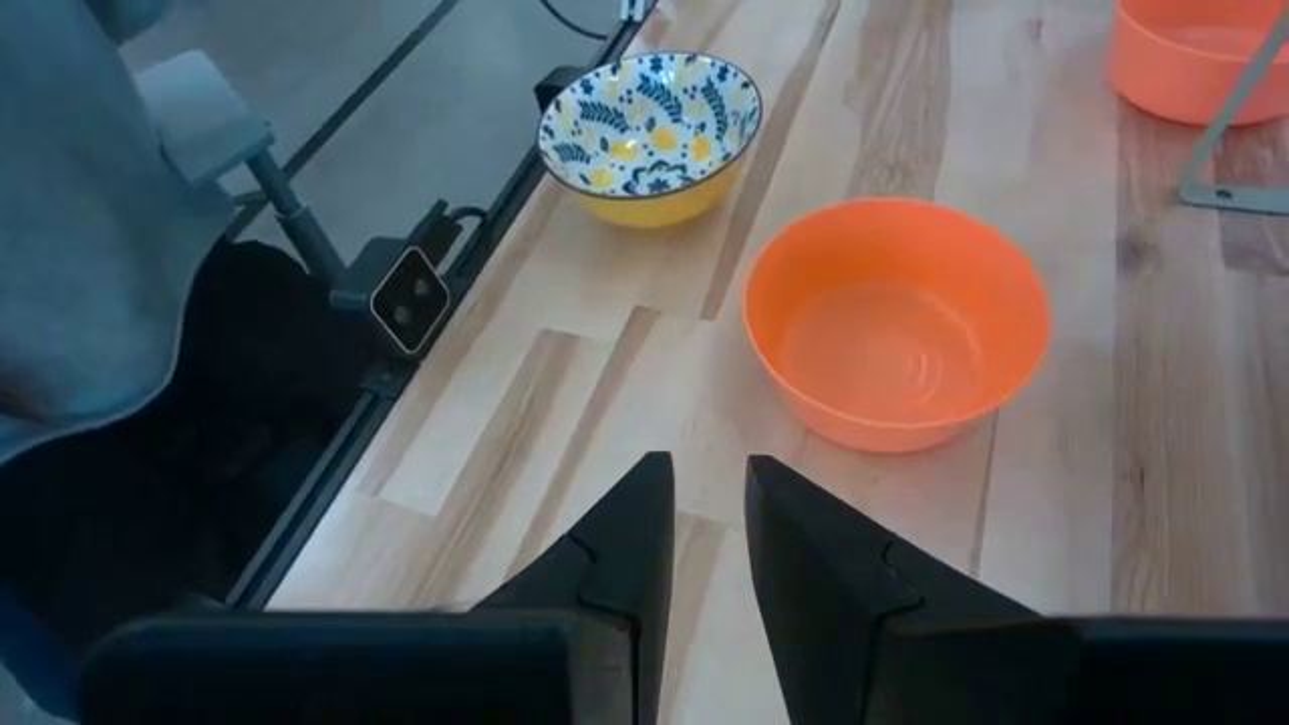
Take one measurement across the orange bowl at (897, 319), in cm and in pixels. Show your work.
Physical size ~ 11.2 cm
Opposite edges: (781, 386), (1011, 244)
Size in pixels = sqrt((1011 - 781)**2 + (386 - 244)**2) = 270 px
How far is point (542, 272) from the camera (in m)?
0.367
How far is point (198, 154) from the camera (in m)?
0.648
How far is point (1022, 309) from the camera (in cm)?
26.2
